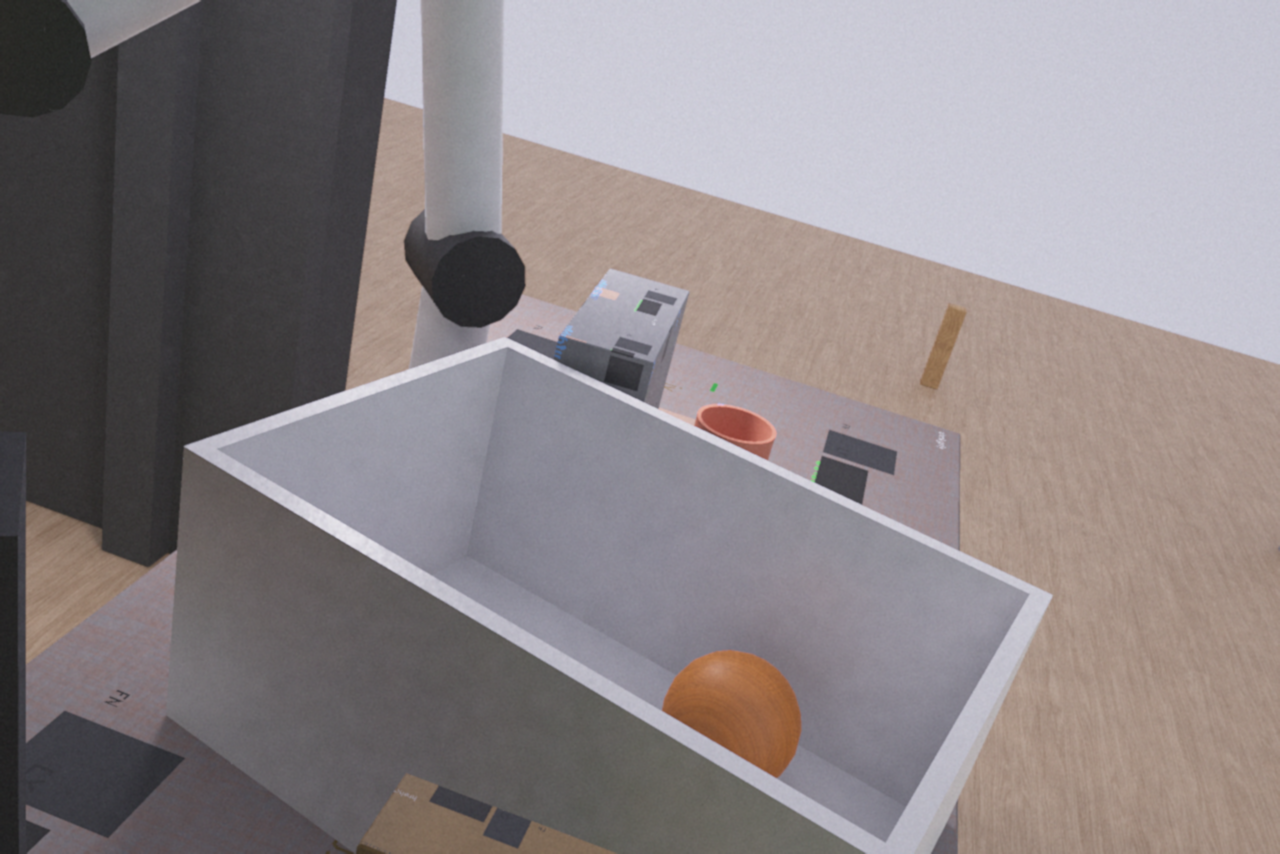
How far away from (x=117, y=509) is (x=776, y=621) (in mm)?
1473

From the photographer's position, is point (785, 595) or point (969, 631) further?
point (785, 595)

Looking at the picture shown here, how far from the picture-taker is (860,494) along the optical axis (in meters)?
1.08

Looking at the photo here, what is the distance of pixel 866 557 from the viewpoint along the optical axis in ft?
2.19

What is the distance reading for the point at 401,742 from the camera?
53.7 cm

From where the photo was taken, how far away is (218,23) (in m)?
1.56

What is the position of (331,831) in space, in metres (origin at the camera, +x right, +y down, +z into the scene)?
(-0.157, 0.205, 0.584)

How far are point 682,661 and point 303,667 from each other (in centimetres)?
27.9

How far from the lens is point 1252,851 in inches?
74.72

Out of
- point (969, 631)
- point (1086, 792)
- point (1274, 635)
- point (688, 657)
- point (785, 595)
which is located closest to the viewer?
point (969, 631)

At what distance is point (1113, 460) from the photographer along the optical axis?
3.33 meters

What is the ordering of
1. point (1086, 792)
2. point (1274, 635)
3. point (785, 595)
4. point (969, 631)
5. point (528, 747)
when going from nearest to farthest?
point (528, 747) < point (969, 631) < point (785, 595) < point (1086, 792) < point (1274, 635)

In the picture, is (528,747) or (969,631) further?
(969,631)

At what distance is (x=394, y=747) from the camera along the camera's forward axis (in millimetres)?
541

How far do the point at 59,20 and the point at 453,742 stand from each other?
47.3cm

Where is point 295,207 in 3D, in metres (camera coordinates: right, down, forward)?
(-0.488, -0.311, 1.630)

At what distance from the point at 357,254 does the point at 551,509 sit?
162.9 centimetres

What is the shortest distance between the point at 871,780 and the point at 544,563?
25.8 centimetres

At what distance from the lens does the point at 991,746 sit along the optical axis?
1988 mm

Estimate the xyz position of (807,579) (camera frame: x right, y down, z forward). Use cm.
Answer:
(10.1, 9.2, 69.3)

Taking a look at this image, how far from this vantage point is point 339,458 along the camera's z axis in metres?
0.65

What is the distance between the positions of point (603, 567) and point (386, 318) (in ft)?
7.82

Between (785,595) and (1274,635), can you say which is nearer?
(785,595)
